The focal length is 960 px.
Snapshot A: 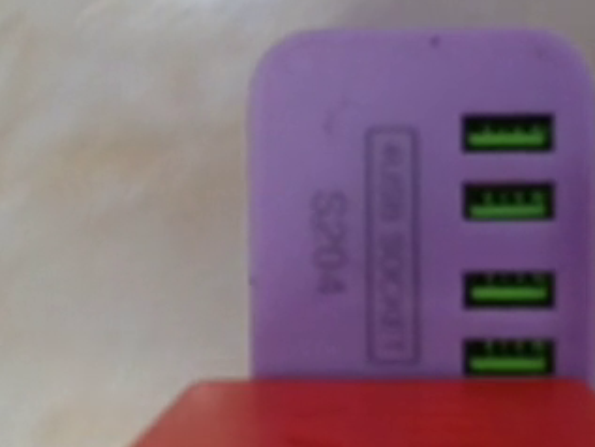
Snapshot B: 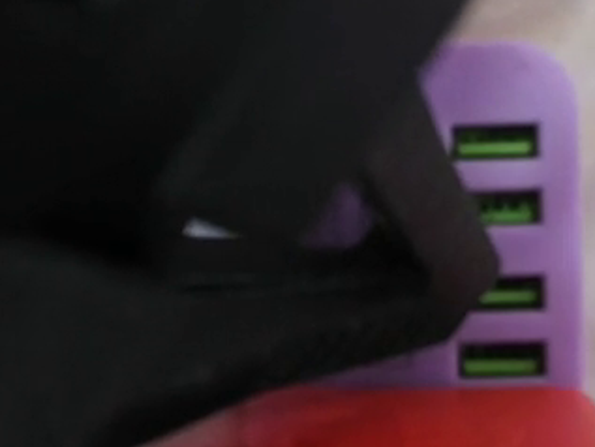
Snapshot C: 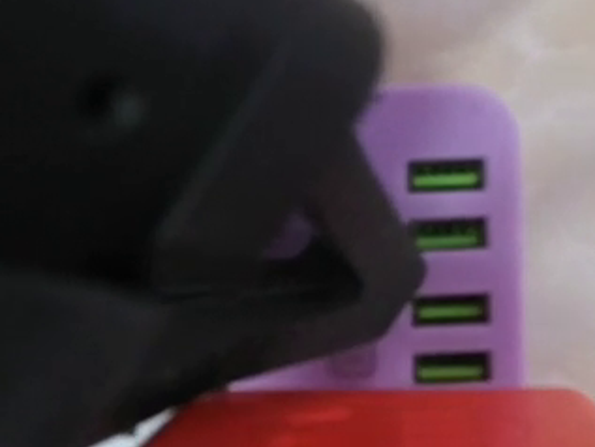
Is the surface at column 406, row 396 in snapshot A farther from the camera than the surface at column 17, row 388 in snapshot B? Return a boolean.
true
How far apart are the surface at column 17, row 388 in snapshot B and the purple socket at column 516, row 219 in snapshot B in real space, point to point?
10.4 cm
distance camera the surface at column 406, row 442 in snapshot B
9.9 cm
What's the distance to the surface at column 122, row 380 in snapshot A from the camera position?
17.5 cm
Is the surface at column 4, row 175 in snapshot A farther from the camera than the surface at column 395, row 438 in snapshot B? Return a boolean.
true
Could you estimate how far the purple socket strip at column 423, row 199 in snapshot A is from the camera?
13.0 cm
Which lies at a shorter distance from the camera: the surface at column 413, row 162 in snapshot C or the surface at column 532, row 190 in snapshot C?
the surface at column 413, row 162 in snapshot C
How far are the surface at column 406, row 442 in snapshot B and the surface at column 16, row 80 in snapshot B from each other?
7.7 cm
